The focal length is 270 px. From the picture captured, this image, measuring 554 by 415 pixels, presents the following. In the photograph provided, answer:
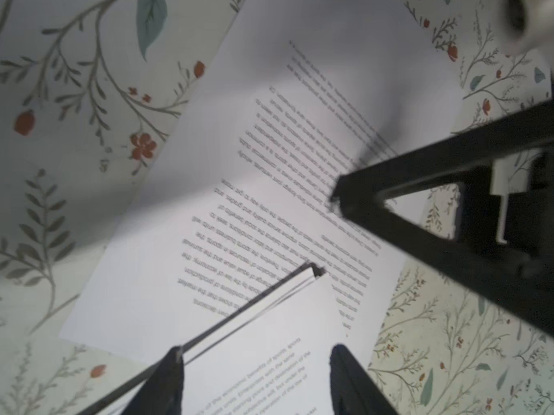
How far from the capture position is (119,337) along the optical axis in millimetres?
132

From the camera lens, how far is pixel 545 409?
41.0 centimetres

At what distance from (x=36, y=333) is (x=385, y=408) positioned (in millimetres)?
142

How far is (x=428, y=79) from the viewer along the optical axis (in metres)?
0.250

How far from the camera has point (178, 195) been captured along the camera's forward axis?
144 mm

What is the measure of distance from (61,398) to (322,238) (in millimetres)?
165

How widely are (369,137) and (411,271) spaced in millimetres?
119

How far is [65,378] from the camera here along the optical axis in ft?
0.395

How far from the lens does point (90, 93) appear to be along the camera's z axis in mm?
121

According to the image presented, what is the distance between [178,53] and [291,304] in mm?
158

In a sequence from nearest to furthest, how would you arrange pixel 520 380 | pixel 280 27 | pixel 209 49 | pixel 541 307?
pixel 541 307 → pixel 209 49 → pixel 280 27 → pixel 520 380

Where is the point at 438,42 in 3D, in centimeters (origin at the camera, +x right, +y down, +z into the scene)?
(14.3, -13.8, 25.5)

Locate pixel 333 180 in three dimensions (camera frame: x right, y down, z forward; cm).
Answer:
(4.0, -1.8, 20.0)

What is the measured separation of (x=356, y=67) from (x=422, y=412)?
293 mm

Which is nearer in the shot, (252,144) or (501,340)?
(252,144)

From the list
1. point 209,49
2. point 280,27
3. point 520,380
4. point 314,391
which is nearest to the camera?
point 209,49

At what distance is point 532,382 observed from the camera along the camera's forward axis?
38.6 cm

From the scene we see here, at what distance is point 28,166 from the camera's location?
11.0 cm

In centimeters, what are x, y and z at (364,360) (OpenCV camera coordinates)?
(6.9, 11.4, 22.4)

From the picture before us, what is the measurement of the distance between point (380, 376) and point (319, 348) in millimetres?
75

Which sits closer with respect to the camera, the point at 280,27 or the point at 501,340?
the point at 280,27

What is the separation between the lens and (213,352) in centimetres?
15.7

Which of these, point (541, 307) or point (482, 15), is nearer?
point (541, 307)
